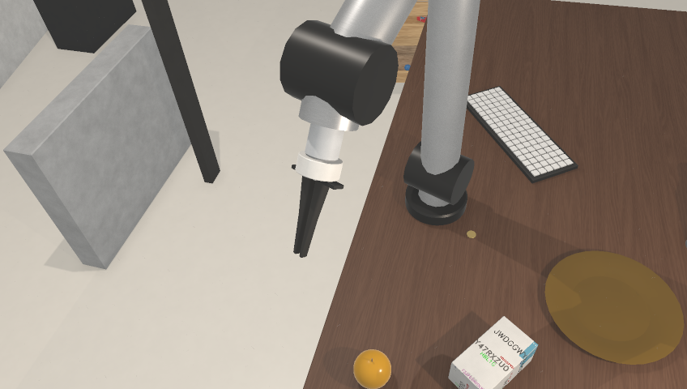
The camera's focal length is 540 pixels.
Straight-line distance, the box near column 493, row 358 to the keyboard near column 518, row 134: 2 ft.
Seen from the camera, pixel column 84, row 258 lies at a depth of 8 ft.
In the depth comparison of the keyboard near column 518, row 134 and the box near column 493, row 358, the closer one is the box.
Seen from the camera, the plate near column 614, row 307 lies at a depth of 4 ft.
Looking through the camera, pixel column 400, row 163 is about 5 ft away.
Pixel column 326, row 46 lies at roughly 2 ft from the camera.
